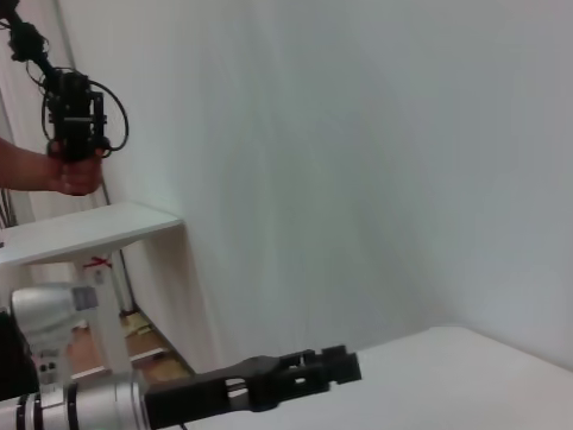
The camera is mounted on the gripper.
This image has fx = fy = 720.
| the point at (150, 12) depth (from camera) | 1.950 m |
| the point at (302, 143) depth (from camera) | 1.237 m |
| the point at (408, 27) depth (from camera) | 0.881 m |
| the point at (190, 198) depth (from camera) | 2.007 m |
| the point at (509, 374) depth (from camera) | 0.756 m |
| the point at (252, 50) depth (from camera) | 1.351 m |
